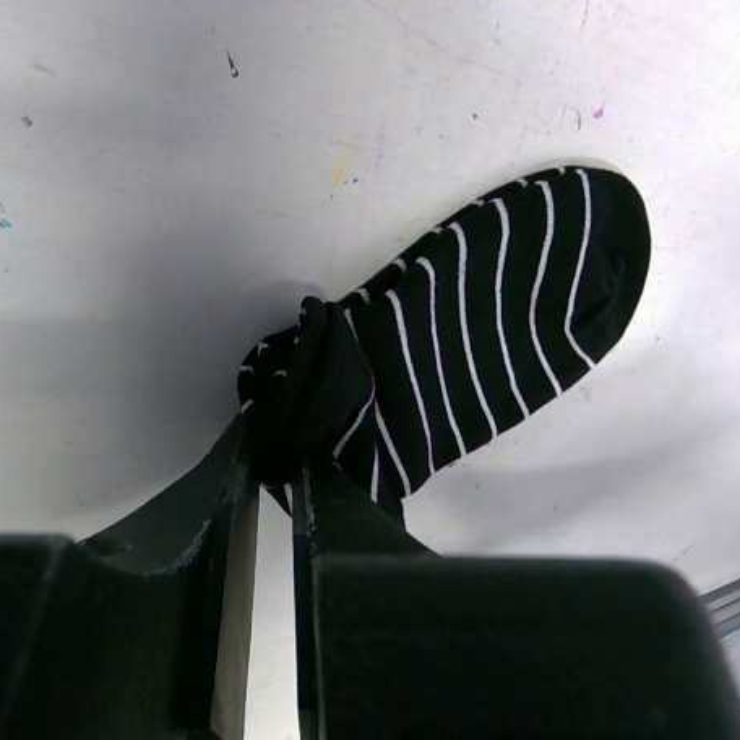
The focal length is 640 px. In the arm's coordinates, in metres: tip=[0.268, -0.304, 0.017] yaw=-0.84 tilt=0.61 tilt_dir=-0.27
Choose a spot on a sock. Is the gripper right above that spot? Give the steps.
Sock: pixel (391, 378)
Where the gripper would land: (262, 410)
Offset right in the image: about 0.032 m
Offset up in the image: about 0.003 m
Image right, in the arm's axes = (cos(yaw), sin(yaw)) = (cos(-0.84), sin(-0.84)) = (0.667, -0.745)
Image up, in the arm's axes = (-sin(yaw), cos(yaw)) = (0.745, 0.667)
Move = offset right * image right + offset up * image up = 0.032 * (0.667, -0.745) + 0.003 * (0.745, 0.667) = (0.024, -0.022) m
Target = tip + move = (0.268, -0.304) + (0.024, -0.022) = (0.292, -0.326) m
Distance to move = sqrt(0.024^2 + (-0.022)^2) = 0.033 m
Lined up (within 0.02 m)? 0.033 >= 0.02, so no
